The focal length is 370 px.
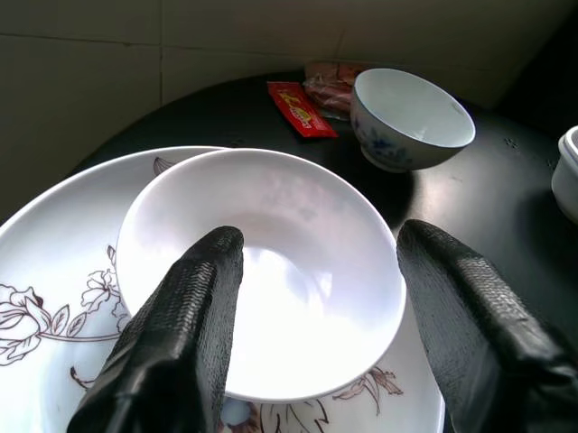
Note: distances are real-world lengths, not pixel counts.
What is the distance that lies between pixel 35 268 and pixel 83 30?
23.8 centimetres

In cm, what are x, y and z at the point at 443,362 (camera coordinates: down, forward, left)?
(3.0, 7.4, -3.2)

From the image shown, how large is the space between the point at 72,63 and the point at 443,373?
0.380m

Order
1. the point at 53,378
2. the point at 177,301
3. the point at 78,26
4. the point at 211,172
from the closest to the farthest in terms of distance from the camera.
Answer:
the point at 177,301 < the point at 53,378 < the point at 211,172 < the point at 78,26

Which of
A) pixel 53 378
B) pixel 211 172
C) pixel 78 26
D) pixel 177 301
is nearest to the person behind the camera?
pixel 177 301

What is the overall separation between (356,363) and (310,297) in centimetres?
5.6

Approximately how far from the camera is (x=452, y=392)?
7.1 cm

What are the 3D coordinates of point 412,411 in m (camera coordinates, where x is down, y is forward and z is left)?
(0.092, 0.168, -0.057)

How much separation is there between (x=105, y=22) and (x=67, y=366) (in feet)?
0.931

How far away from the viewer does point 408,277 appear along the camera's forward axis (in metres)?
0.099

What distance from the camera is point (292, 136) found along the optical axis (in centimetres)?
32.4

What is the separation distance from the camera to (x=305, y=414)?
0.167 metres

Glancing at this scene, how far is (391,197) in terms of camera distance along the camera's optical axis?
0.303 meters

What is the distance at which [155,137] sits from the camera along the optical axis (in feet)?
0.930

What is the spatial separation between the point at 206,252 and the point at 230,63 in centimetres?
34.3

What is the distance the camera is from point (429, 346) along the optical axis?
0.082 metres

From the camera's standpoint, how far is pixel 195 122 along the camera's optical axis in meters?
0.305

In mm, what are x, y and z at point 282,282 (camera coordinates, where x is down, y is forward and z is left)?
(40, 207, 4)

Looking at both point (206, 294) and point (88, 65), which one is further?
point (88, 65)

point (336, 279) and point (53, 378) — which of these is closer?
point (53, 378)

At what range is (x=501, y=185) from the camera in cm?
36.0

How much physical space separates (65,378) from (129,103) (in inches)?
11.72
